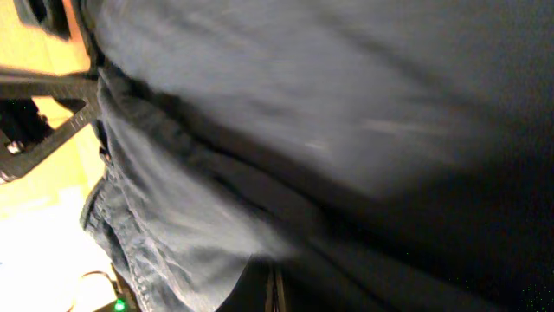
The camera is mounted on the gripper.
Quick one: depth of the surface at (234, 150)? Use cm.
10.3 cm
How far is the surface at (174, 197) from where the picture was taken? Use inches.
5.1 in
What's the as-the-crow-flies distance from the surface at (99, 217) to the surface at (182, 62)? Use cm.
24.6 cm
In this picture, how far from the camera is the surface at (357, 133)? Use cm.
6.4 cm
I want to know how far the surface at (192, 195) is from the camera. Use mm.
115 mm
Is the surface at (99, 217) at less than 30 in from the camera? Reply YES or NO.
YES
